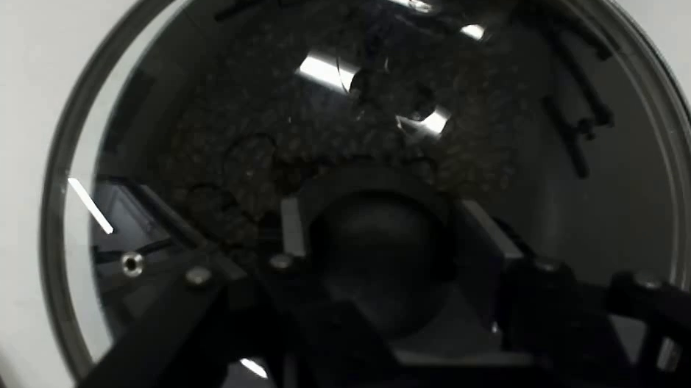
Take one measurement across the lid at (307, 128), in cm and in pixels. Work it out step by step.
Physical span ≈ 25.7 cm
Opposite edges: (49, 163), (672, 81)
Span in the image = sqrt((672 - 49)^2 + (163 - 81)^2) = 628 px
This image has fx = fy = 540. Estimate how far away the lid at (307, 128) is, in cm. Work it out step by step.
Distance = focal length * physical span / span in the image = 540 * 25.7 / 628 = 22.1 cm
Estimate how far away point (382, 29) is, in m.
0.23
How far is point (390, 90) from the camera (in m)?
0.24
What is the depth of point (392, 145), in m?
0.24
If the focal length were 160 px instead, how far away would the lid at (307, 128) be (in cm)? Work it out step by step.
Distance = focal length * physical span / span in the image = 160 * 25.7 / 628 = 6.5 cm
